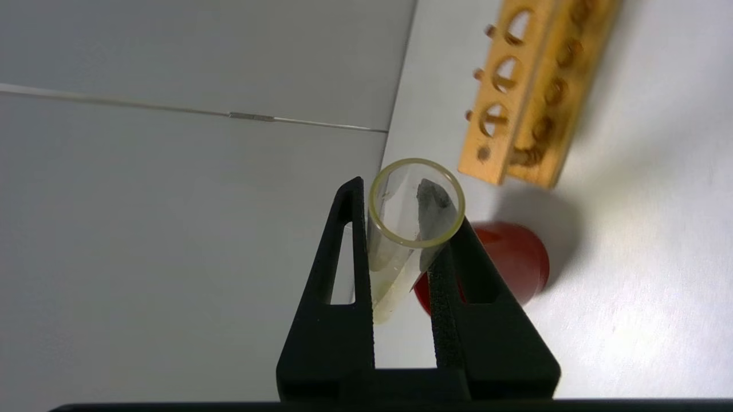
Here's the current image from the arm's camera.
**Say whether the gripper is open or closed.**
The gripper is closed around a clear tube.

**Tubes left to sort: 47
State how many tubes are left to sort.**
There are 47 tubes left to sort.

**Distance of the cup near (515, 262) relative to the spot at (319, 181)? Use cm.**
24.1 cm

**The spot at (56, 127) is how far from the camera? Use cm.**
28.8 cm

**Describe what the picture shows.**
A black gripper holds a clear tube above a white surface, with a red rounded object and a wooden rack with holes nearby.

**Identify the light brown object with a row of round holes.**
It is a wooden rack, like one for holding test tubes.

